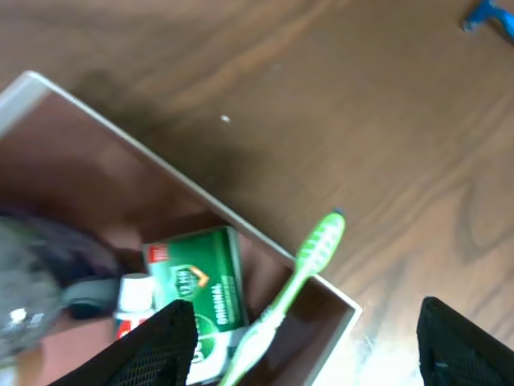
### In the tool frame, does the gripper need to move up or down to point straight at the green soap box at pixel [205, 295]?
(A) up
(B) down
(B) down

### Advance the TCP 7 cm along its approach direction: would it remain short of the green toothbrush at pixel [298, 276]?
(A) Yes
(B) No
(B) No

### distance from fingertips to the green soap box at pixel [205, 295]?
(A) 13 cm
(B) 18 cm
(A) 13 cm

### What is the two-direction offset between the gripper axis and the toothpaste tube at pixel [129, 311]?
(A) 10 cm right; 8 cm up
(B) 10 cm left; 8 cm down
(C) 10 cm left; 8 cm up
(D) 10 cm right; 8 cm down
(B) 10 cm left; 8 cm down

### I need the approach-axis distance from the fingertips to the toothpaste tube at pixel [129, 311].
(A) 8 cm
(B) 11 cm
(A) 8 cm

